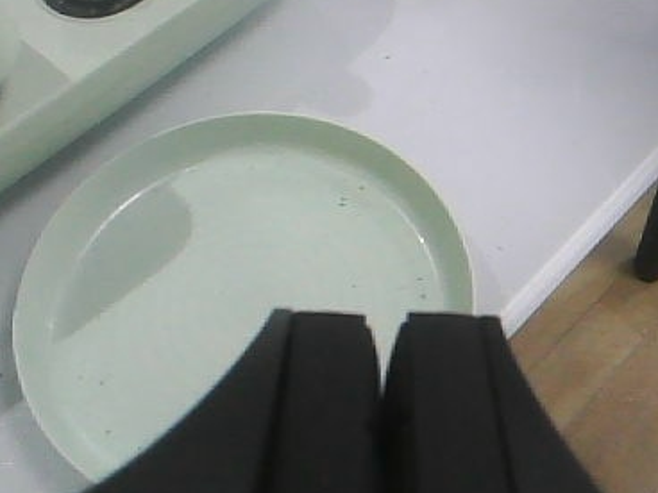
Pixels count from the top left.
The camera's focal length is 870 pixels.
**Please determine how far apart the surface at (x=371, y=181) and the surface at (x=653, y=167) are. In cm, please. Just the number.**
14.0

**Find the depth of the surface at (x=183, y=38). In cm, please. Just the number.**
40.9

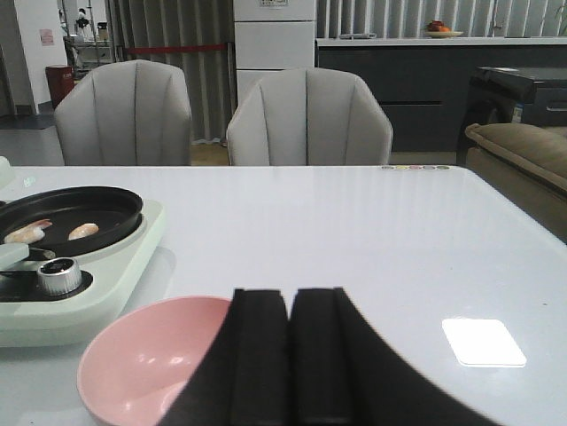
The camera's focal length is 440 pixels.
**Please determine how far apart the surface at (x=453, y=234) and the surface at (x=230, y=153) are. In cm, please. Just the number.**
77.7

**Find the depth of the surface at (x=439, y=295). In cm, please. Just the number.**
47.5

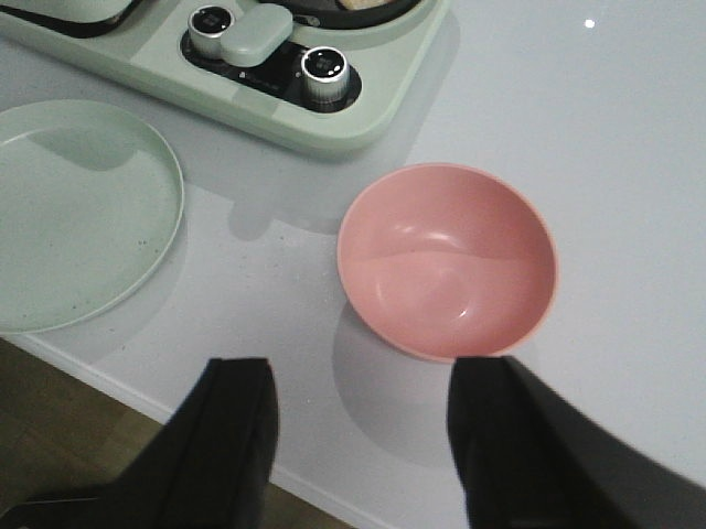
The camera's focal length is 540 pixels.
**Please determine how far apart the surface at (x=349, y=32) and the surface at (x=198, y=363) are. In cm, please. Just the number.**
25.7

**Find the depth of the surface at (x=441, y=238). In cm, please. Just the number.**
38.3

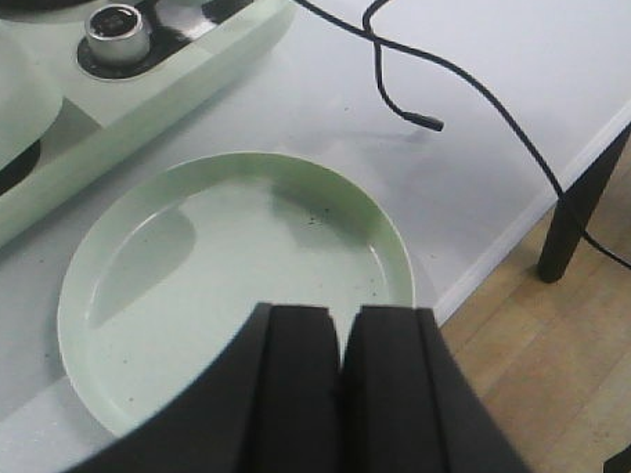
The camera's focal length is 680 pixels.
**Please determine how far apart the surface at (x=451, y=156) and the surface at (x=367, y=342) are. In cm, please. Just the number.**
35.5

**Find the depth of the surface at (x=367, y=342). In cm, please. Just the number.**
10.1

